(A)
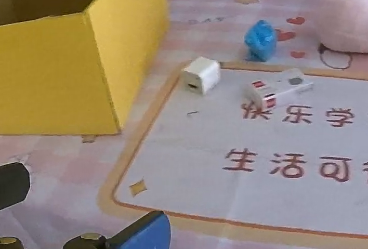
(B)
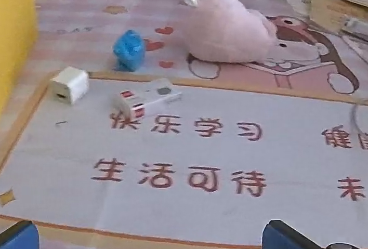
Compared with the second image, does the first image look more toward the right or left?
left

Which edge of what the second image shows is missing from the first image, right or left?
right

